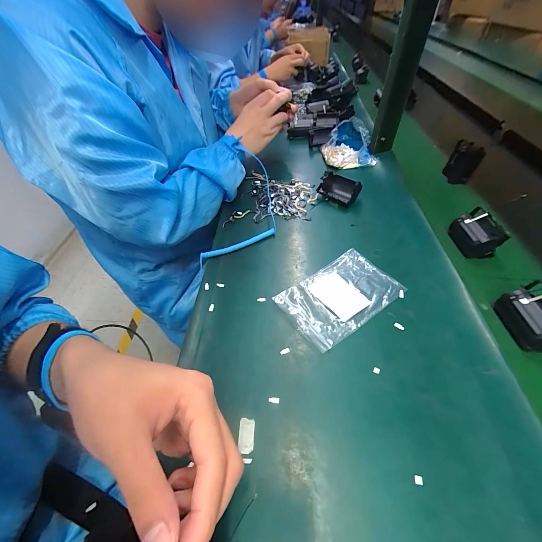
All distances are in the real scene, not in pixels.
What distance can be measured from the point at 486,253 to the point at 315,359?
0.307m

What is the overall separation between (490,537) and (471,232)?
34.3 centimetres

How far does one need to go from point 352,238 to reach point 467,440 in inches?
11.13

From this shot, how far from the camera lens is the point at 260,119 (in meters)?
0.488

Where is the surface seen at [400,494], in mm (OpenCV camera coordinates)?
(109, 188, 217)

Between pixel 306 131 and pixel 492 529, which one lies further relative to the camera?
pixel 306 131

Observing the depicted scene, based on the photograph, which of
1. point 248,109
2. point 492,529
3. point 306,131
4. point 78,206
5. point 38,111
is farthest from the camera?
point 306,131

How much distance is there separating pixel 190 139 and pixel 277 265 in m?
0.285

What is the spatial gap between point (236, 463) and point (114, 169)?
1.198ft

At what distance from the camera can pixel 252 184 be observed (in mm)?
557

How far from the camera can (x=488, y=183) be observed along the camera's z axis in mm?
676

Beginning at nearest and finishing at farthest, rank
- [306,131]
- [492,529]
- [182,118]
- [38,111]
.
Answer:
1. [492,529]
2. [38,111]
3. [182,118]
4. [306,131]

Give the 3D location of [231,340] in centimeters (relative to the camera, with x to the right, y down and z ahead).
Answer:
(-4.8, 8.6, 31.7)

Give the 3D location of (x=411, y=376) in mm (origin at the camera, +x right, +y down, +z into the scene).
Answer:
(152, 114, 279)

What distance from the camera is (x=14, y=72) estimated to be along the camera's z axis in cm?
30.0

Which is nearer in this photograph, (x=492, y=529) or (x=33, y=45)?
(x=492, y=529)

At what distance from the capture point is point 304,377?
0.931 ft

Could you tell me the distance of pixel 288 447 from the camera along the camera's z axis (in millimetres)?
243

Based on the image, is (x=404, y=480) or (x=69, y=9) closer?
(x=404, y=480)

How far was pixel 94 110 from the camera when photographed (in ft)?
1.029

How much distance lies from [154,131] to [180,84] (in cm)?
17.3

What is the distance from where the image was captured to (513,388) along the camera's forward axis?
25.6 cm

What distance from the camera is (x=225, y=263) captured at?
0.409 m
